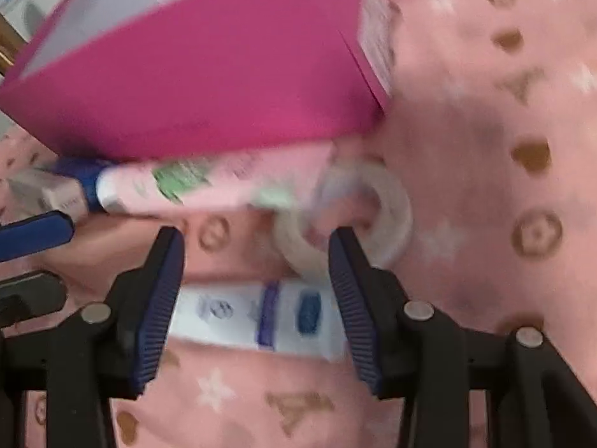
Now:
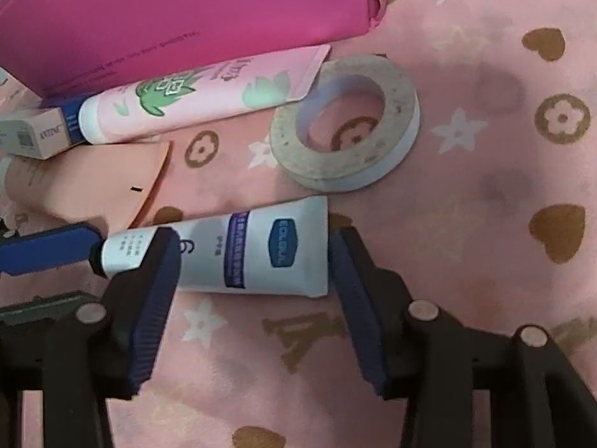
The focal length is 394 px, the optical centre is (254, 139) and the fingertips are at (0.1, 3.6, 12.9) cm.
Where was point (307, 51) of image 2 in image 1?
[312, 152]
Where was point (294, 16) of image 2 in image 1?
[301, 115]
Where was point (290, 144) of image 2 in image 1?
[293, 239]
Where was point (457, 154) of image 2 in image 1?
[439, 262]
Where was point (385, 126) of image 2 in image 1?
[380, 232]
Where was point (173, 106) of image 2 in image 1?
[190, 196]
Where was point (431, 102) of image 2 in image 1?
[421, 210]
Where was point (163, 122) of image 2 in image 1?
[180, 207]
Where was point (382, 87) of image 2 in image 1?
[379, 194]
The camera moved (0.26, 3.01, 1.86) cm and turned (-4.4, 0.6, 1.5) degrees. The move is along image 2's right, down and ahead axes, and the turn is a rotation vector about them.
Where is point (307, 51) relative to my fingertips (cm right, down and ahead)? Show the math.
In image 1: (312, 152)
Lens distortion: small
With the camera's turn undone = (312, 152) rotated by (4.4, -0.6, -1.5) degrees = (308, 120)
Shift in y = 120 - 51 = 69 px
Pixels from centre = 120 - 139 = -19 px
Depth = (focal length · move down - pixels from centre · move ahead) / shift = (394 · 3.01 - (-19) · 1.86) / 69 = (1185.94 - (-35.34)) / 69 = 1221.28 / 69 = 17.7 cm
Right of the camera ≈ 2.5 cm
Down from the camera ≈ -4.1 cm
From the fingertips = (right, down, depth) - fingertips = (2.5, -4.1, 17.7) - (0.1, 3.6, 12.9) = (2.4, -7.7, 4.8) cm
If I closed now, would that point be between the fingertips? no
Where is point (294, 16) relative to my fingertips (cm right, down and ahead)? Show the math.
In image 1: (301, 115)
Lens distortion: too large to triangulate
Depth ≈ 17.6 cm
Right of the camera ≈ 1.9 cm
Down from the camera ≈ -5.7 cm
From the fingertips = (right, down, depth) - fingertips = (1.9, -5.7, 17.6) - (0.1, 3.6, 12.9) = (1.8, -9.3, 4.7) cm
If I closed now, would that point be between the fingertips? no
